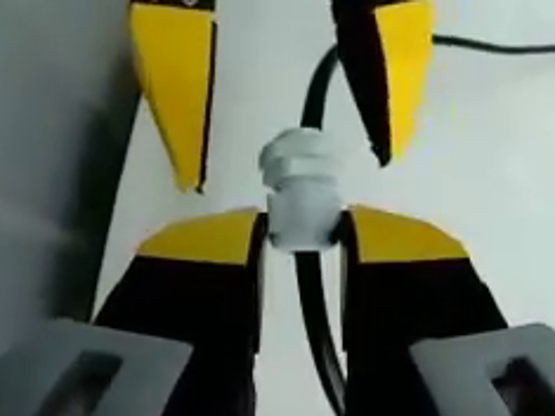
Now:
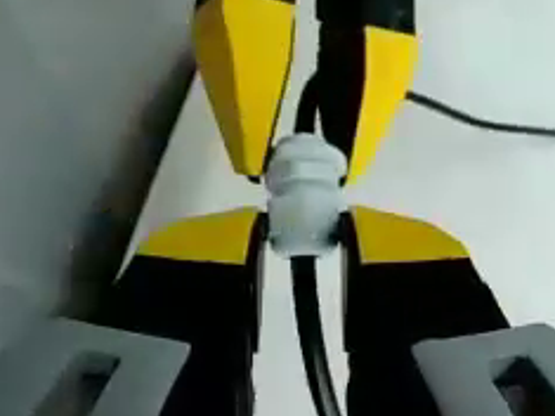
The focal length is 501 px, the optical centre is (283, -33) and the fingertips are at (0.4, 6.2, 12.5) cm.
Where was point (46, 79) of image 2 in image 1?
[23, 28]
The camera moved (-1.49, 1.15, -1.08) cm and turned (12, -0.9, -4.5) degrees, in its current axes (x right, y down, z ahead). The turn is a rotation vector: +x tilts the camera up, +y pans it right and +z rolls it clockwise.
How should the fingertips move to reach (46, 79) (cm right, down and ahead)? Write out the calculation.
Match in image 1: (23, 28)
Lens distortion: too large to triangulate
Estimated depth ≈ 26.4 cm
Right of the camera ≈ -13.9 cm
Down from the camera ≈ 6.5 cm
From the fingertips = (right, down, depth) - fingertips = (-13.9, 6.5, 26.4) - (0.4, 6.2, 12.5) = (-14.3, 0.3, 13.9) cm
Between the fingers? no
